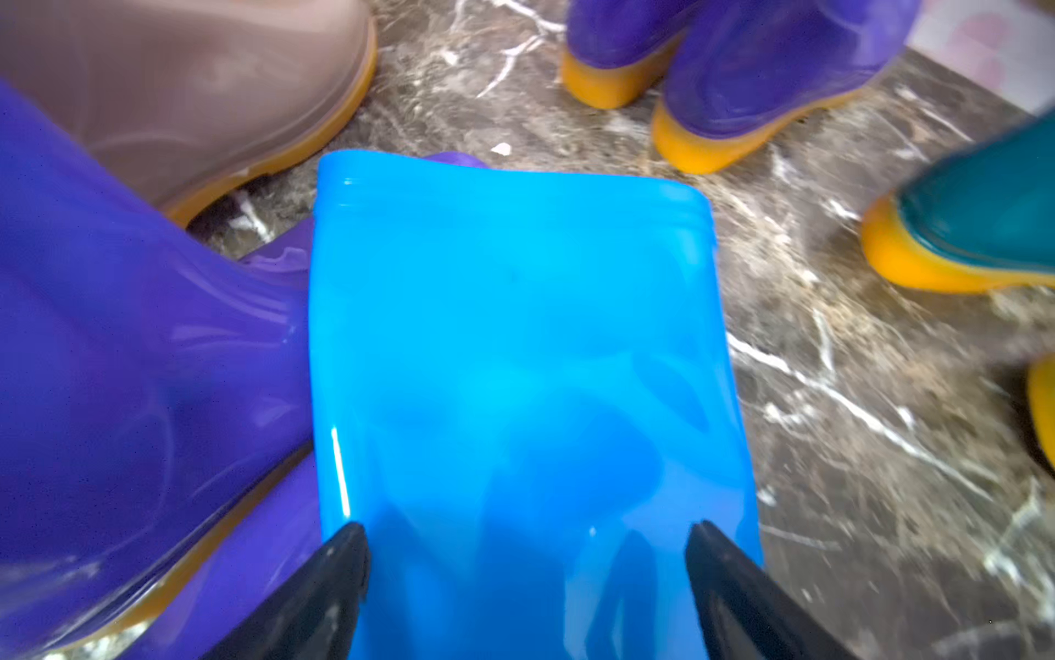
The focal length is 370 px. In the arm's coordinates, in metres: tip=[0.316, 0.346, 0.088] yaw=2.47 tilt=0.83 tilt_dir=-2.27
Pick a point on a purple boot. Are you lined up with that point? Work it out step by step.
Purple boot: at (113, 371)
Going straight down, the gripper lands at: (524, 538)
Gap right in the image ≈ -0.090 m
Gap up in the image ≈ 0.033 m
Image right, in the arm's axes = (cos(yaw), sin(yaw)) = (cos(2.47), sin(2.47)) = (-0.783, 0.622)
Image up, in the arm's axes = (-sin(yaw), cos(yaw)) = (-0.622, -0.783)
Move = gap right · image right + gap up · image up = -0.090 · (-0.783, 0.622) + 0.033 · (-0.622, -0.783) = (0.050, -0.082) m
New position = tip + move = (0.316, 0.346) + (0.050, -0.082) = (0.366, 0.264) m
Distance to move = √(0.050² + (-0.082)²) = 0.096 m
Lined up (within 0.02 m)? 0.096 ≥ 0.02, so no
